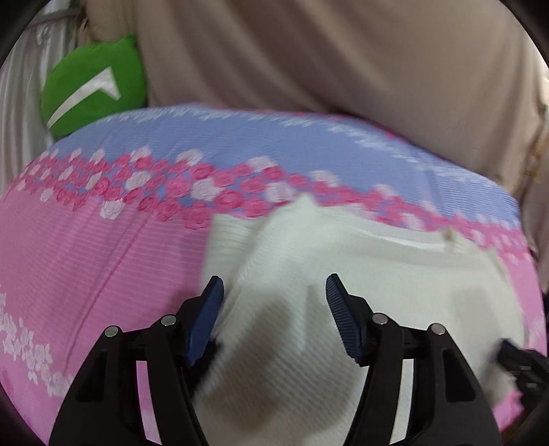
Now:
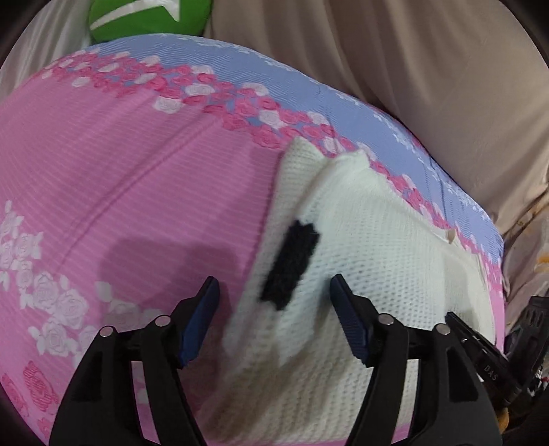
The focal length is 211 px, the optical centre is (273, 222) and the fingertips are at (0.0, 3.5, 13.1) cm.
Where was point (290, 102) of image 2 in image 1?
[227, 157]
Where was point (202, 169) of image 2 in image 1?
[142, 275]
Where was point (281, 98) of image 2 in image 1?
[217, 157]
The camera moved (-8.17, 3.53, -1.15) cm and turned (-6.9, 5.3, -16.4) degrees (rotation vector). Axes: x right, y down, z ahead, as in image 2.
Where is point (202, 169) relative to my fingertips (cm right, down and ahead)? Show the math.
Match in image 1: (142, 275)
Lens distortion: too large to triangulate
Estimated depth ≈ 16.2 cm
Right of the camera ≈ -5.9 cm
Down from the camera ≈ -4.4 cm
Offset = (right, down, depth) − fingertips = (-5.9, -4.4, 16.2) − (0.0, 3.5, 13.1) = (-5.9, -7.9, 3.1) cm
Would closing now pinch that exact spot? no
